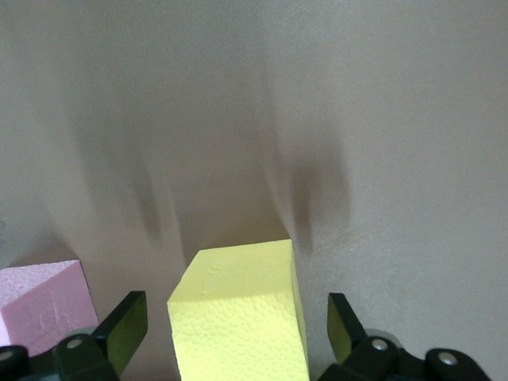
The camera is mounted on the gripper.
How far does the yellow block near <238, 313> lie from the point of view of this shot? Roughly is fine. Approximately 5 in.
